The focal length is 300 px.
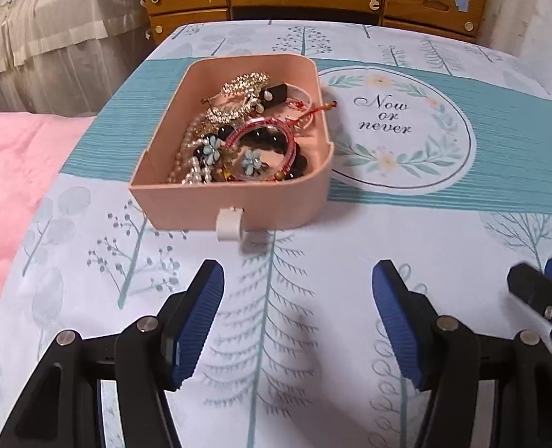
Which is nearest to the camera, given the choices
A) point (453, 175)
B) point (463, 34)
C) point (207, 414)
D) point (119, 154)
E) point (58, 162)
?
point (207, 414)

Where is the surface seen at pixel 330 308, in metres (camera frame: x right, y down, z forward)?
(0.033, 0.053, 0.177)

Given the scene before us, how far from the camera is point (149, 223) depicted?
21.9 centimetres

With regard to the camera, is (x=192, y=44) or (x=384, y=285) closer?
(x=384, y=285)

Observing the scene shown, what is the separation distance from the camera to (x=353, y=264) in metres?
0.192

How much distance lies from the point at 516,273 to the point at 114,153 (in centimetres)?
33.8

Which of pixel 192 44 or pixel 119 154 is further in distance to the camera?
pixel 192 44

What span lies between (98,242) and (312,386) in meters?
0.187

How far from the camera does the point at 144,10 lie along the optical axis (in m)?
0.883

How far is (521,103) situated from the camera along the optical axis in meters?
0.286

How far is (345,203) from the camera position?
0.716 feet

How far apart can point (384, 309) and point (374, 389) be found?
8.0 centimetres

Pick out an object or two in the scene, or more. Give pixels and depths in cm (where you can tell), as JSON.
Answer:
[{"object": "black bead bracelet", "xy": [270, 140]}, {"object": "pink drawer tray", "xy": [190, 212], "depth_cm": 19.3}, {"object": "tablecloth", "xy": [501, 149], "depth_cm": 24.0}, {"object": "small white knob", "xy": [230, 224], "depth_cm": 17.8}]

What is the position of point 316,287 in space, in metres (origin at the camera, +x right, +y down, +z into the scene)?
(0.025, 0.041, 0.185)

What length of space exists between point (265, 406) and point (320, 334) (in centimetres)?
5.5

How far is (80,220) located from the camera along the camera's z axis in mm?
224

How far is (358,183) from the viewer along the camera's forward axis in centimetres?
22.8

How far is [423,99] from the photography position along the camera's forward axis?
28.7cm
